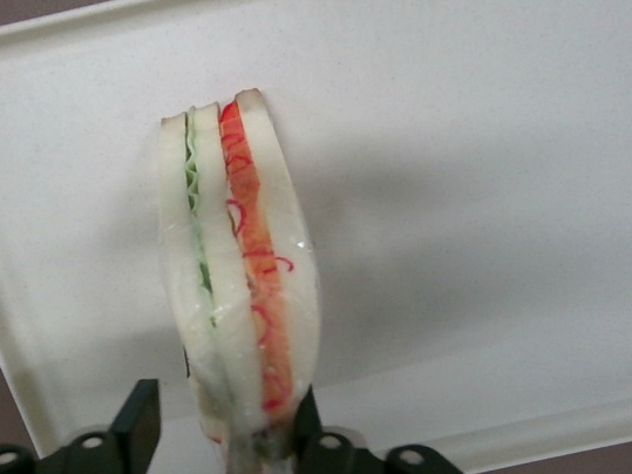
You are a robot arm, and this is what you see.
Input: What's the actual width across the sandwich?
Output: 44 millimetres
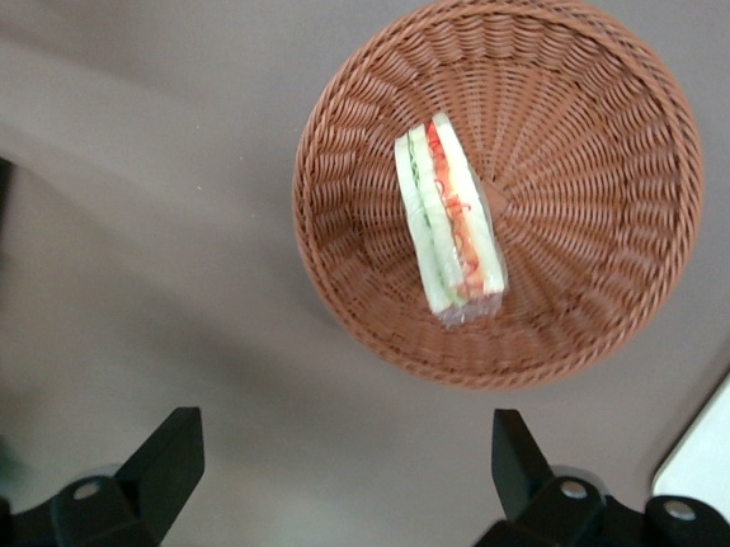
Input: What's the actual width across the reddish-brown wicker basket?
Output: 289 millimetres
